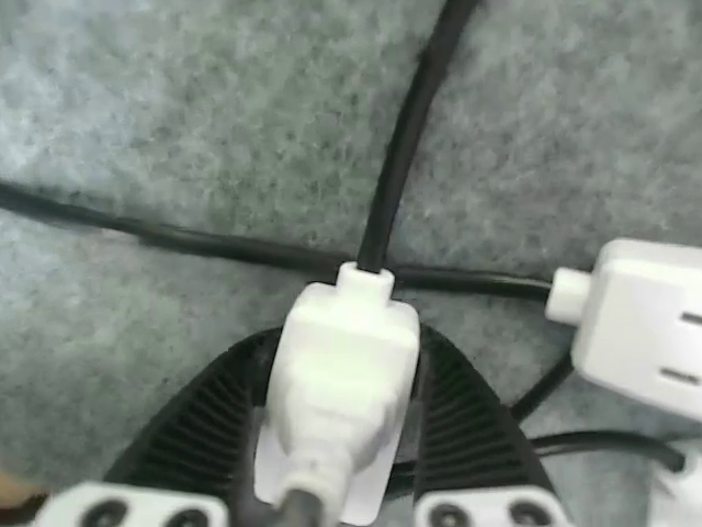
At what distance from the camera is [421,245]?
13.2 centimetres

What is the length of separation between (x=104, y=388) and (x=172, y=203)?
5.9cm

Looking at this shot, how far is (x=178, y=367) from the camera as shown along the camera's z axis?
0.466ft

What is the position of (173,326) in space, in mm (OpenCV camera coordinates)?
(-48, 19, 138)

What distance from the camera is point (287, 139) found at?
0.409ft

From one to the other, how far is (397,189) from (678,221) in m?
0.077

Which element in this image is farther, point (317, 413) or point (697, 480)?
point (697, 480)

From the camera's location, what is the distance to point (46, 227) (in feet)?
0.429

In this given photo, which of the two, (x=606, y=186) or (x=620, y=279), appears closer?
(x=620, y=279)

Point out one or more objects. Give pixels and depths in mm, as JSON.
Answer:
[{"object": "white plug", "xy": [341, 384], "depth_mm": 106}, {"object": "white outlet", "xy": [648, 324], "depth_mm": 102}]

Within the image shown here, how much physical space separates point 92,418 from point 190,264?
5.8 cm

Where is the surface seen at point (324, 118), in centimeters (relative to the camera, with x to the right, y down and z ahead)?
(-0.5, -3.4, 12.2)

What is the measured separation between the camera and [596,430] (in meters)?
0.148

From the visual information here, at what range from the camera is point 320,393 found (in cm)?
10.4

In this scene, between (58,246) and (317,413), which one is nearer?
(317,413)

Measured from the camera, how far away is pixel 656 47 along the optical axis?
118 millimetres

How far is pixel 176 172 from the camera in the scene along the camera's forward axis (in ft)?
0.420

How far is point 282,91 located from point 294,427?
3.02 inches
